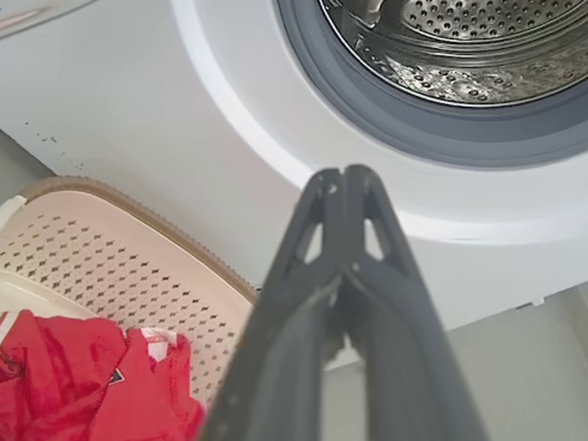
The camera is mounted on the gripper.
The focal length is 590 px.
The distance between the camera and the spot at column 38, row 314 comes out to 57.0cm.
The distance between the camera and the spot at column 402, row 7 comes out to 81.2cm.
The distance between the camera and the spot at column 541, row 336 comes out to 144.2cm.
